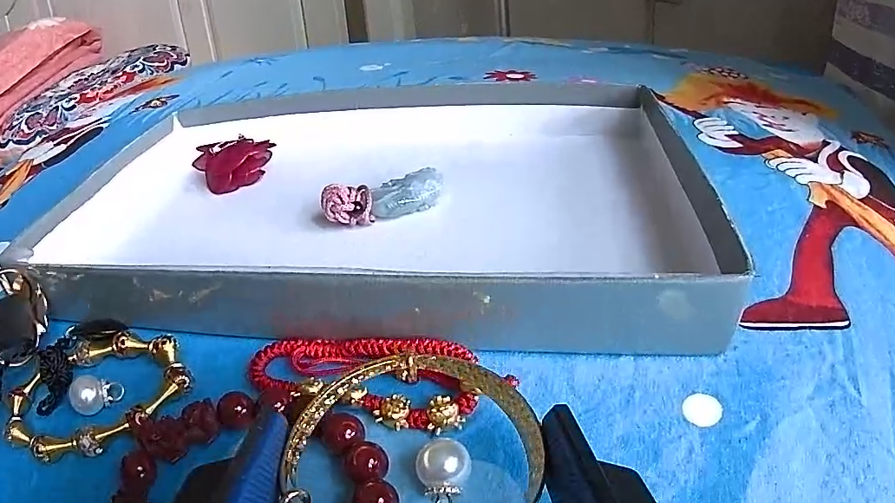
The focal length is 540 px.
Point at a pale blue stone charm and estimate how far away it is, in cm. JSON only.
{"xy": [417, 190], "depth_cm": 22.9}
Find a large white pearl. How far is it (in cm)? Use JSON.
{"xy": [441, 464], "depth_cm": 12.6}
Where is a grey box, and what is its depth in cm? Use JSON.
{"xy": [485, 311], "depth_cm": 15.5}
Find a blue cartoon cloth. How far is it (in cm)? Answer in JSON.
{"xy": [865, 413], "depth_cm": 12.3}
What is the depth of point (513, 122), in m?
0.283
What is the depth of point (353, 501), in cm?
12.5
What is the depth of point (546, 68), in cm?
40.9
